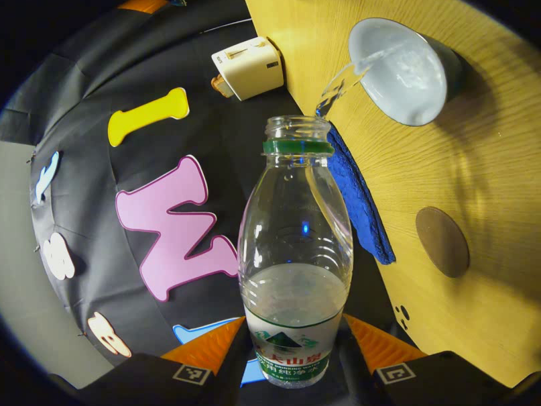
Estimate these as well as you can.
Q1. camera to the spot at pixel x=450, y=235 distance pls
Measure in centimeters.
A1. 15.8 centimeters from the camera.

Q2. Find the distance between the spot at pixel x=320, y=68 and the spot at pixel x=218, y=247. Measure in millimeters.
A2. Just about 479 millimeters.

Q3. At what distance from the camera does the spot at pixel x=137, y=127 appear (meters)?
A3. About 0.575 meters.

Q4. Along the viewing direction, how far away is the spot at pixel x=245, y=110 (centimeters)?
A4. The spot at pixel x=245, y=110 sits about 57.7 centimeters away.

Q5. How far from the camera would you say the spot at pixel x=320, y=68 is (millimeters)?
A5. Depth: 277 millimeters.

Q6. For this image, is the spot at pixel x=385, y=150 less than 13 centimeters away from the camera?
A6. No

